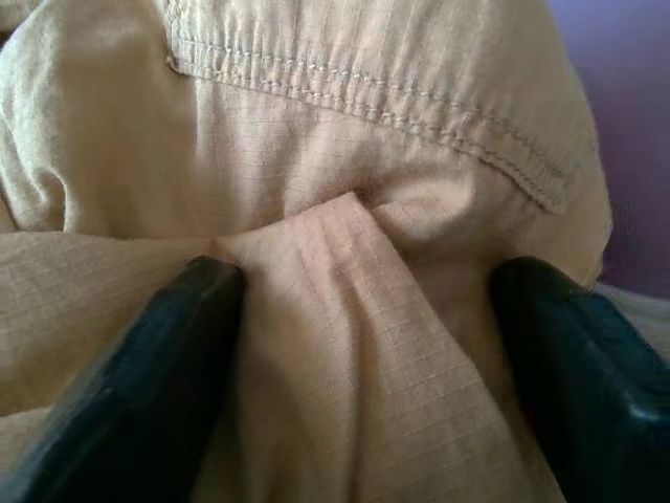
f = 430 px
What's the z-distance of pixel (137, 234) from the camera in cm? That's 9.7 cm.
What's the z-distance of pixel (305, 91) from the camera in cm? That's 9.0 cm.
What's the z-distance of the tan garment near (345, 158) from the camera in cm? That's 8.4 cm.
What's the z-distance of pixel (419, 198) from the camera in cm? That's 8.2 cm.
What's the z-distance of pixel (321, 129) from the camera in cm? That's 8.6 cm.
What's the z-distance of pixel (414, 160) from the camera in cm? That's 8.0 cm.
